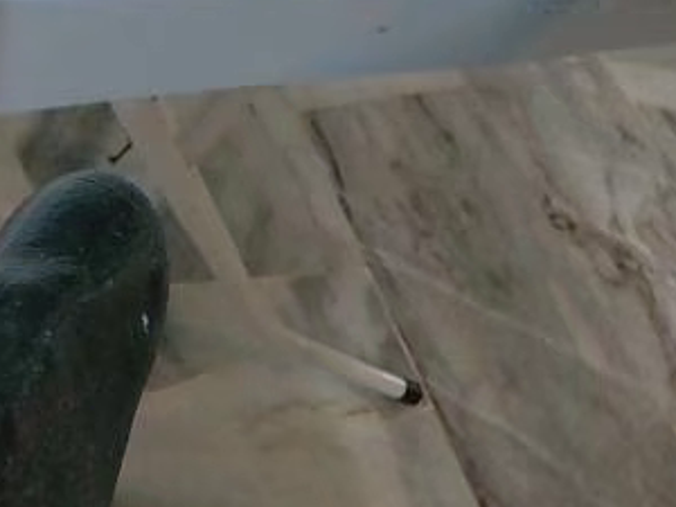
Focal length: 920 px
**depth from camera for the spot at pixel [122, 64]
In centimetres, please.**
About 22 cm.

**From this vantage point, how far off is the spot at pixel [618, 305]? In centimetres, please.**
Estimated at 122 cm.

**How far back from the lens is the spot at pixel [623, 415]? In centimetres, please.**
Looks like 112 cm.

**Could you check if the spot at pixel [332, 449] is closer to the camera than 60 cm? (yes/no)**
No.

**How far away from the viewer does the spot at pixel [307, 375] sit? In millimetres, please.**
Depth: 1001 mm.

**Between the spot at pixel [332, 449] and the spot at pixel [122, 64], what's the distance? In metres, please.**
0.79 m or so.

